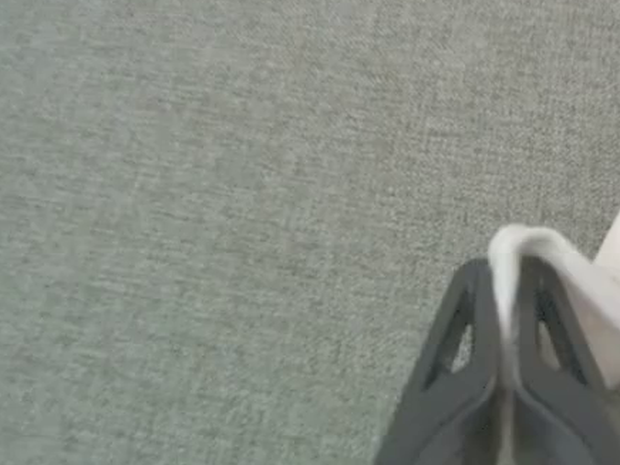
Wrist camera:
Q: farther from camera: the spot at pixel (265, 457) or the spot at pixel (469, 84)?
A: The farther one is the spot at pixel (469, 84).
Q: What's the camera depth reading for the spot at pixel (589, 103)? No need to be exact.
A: Around 135 millimetres.
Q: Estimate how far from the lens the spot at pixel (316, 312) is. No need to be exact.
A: The depth is 130 millimetres.
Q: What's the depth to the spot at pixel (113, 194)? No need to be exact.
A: Around 152 millimetres.
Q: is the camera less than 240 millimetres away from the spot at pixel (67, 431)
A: yes
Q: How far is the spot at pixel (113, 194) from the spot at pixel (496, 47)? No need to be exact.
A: Roughly 82 millimetres in a straight line.
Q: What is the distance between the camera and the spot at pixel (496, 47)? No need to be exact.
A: 147 millimetres.
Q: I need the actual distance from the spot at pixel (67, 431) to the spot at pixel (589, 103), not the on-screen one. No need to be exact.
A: approx 110 millimetres
